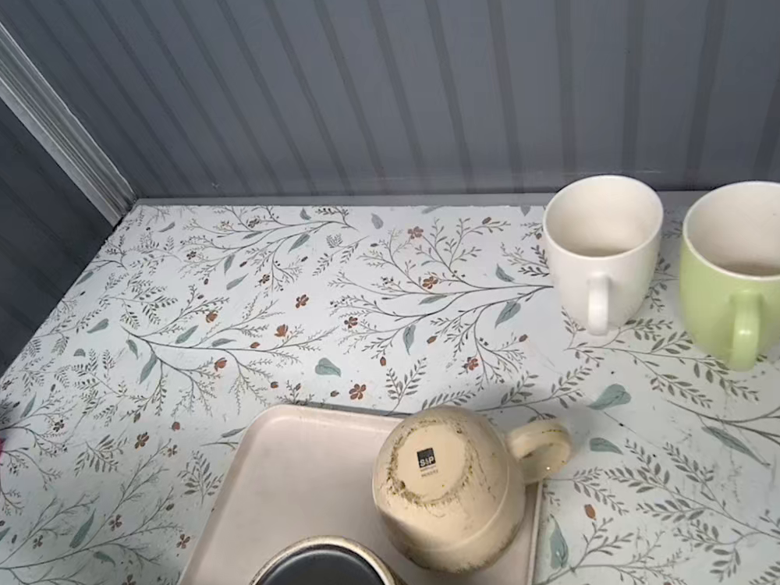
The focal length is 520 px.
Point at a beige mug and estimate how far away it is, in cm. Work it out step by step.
Pixel: (455, 469)
Edge pixels: (393, 429), (522, 517)
Span in the image = √((522 - 393)² + (517 - 429)²) = 156 px
True span ≈ 9.4 cm
Depth = focal length · true span / span in the image = 520 · 9.4 / 156 = 31.3 cm
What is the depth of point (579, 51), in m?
0.452
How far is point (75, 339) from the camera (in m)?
0.670
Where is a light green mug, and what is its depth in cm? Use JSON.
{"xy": [756, 229], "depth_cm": 37.1}
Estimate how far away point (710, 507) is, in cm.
34.5
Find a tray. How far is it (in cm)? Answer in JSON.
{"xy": [294, 493], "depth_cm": 44.4}
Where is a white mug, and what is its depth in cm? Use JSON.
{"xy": [600, 223], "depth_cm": 42.3}
